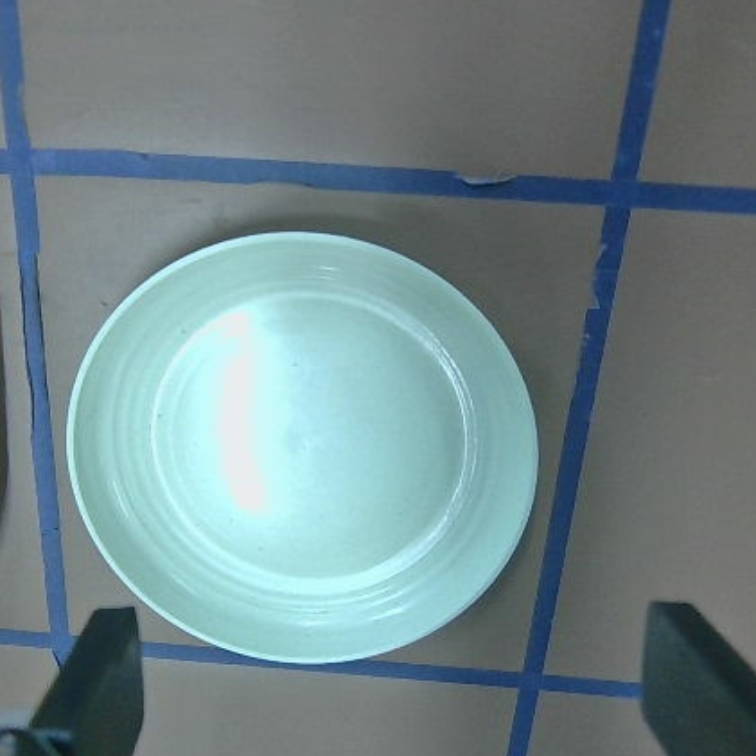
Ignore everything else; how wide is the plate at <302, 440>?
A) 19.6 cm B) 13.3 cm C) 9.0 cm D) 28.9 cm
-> A
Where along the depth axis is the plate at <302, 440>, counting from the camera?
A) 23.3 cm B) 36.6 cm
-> B
